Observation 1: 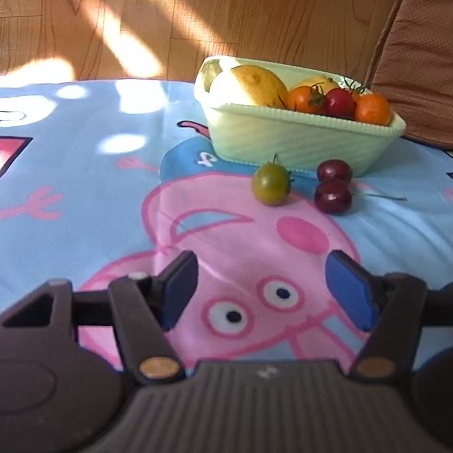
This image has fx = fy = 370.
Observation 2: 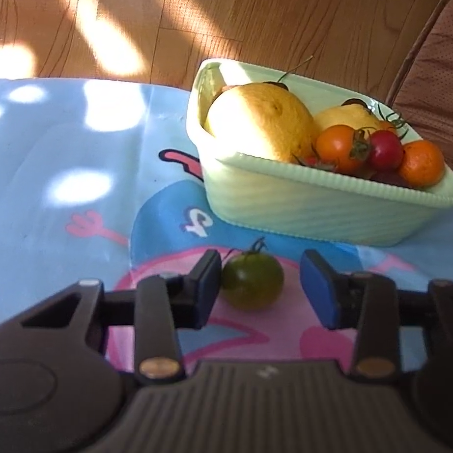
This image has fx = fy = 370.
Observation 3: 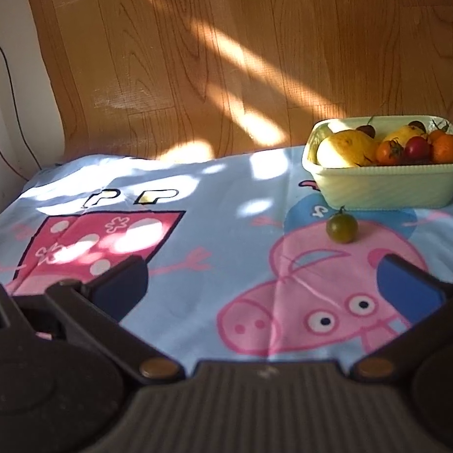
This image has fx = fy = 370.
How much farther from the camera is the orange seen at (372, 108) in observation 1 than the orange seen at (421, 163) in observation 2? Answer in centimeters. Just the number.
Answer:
7.8
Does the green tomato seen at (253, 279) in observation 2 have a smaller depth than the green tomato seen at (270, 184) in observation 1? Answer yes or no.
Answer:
yes
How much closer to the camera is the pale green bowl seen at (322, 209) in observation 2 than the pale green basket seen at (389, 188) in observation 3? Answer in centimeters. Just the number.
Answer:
14.2
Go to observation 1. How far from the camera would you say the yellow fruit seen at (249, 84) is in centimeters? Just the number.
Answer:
28.5
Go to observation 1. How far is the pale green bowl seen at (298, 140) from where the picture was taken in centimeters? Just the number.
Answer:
27.3
